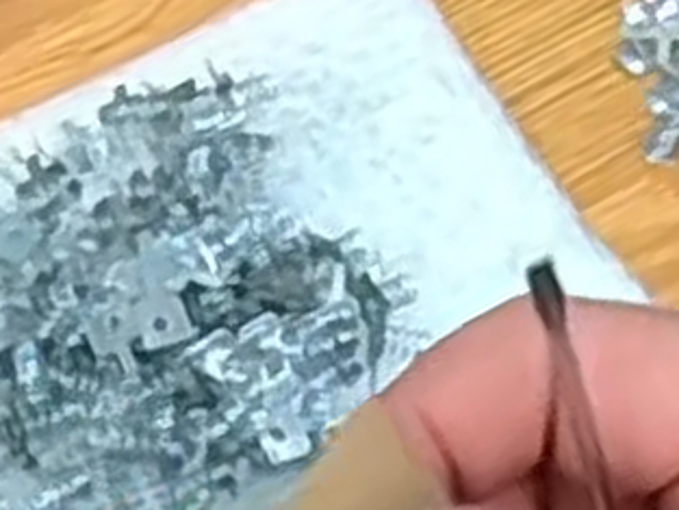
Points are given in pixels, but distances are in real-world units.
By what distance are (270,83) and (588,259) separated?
0.243ft

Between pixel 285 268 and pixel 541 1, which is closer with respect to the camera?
pixel 285 268

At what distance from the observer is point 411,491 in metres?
0.212

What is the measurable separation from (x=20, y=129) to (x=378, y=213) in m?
0.074

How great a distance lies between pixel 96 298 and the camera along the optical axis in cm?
30.1

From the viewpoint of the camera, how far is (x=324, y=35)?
35.9 cm

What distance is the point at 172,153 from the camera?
328 millimetres

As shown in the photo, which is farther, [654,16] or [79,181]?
[654,16]

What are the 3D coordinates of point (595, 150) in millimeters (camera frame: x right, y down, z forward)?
(55, -22, 362)

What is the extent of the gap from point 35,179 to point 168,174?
0.085ft

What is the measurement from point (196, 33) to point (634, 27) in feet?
0.326

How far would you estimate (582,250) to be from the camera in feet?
1.106

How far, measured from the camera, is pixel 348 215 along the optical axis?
0.332m

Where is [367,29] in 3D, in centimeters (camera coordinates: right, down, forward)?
(0.6, -4.9, 36.0)

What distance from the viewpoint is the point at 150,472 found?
0.297 meters

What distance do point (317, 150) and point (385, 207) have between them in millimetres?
19

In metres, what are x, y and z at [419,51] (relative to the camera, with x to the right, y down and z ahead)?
(0.017, -0.044, 0.357)

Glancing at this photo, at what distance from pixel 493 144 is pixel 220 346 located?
8.1cm

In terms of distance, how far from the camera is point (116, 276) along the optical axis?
30.4 cm

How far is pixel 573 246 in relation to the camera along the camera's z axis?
0.337 meters

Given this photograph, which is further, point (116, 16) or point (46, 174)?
point (116, 16)
